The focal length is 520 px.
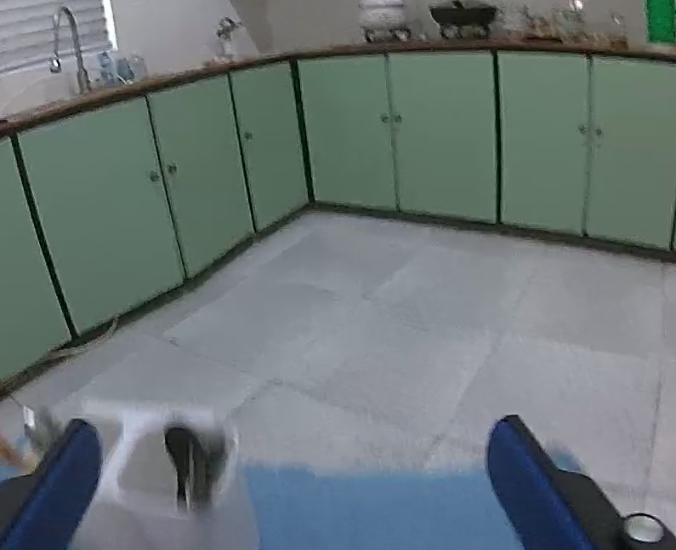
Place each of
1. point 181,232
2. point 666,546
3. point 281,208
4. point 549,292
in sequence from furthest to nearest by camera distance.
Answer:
point 281,208
point 181,232
point 549,292
point 666,546

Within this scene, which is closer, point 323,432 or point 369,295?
point 323,432

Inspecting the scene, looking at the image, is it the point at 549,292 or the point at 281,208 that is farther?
the point at 281,208

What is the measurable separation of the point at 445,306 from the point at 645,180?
0.917 meters

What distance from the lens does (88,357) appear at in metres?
1.554

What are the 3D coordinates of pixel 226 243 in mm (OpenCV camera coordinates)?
(-450, -130, 2084)

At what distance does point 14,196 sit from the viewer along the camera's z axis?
4.253ft

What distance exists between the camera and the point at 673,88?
1464 mm

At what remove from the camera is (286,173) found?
2.377m

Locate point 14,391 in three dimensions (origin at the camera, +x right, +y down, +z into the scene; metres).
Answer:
(-1.012, 0.369, 1.386)

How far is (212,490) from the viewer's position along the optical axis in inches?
10.98

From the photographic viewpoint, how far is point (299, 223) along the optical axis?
97.14 inches

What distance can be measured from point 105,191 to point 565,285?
1579mm

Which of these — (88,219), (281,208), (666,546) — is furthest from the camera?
(281,208)

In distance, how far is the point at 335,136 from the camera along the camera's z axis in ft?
7.724

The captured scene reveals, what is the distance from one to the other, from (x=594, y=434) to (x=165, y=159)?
1582mm

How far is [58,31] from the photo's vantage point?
1.647m

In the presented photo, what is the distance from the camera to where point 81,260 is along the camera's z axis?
1.525 m

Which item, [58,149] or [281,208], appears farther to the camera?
[281,208]

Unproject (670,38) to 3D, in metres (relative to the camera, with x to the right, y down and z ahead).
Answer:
(1.210, -0.833, 1.451)

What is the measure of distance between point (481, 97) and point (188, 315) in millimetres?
1375

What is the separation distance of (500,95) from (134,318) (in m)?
1.600

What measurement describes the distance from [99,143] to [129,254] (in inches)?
15.51
